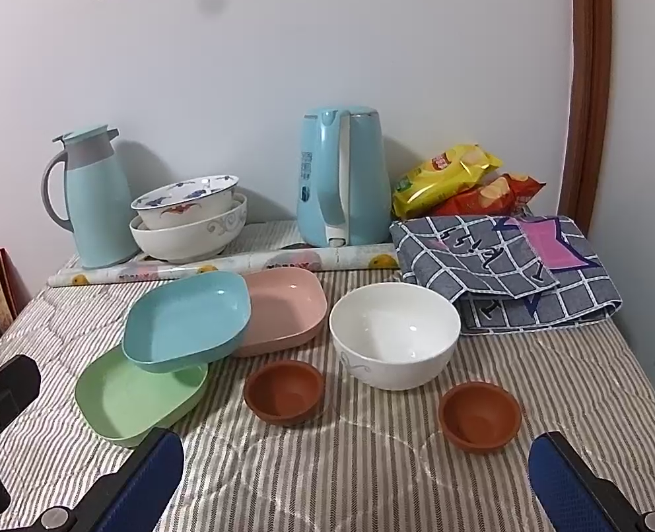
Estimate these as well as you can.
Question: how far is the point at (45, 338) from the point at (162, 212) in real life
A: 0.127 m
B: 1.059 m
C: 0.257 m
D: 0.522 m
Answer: C

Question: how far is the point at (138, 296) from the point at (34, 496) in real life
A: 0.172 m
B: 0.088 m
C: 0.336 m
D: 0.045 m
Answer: C

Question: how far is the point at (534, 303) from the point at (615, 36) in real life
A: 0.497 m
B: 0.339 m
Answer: A

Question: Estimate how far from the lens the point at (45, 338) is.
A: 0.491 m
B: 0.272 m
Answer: A

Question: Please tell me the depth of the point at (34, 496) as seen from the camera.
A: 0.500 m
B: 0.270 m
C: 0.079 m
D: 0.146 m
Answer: B

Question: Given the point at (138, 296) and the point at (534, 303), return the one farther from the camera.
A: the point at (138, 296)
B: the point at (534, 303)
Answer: A

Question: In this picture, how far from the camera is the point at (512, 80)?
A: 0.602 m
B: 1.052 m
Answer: A

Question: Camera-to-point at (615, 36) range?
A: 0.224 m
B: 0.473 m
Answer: B

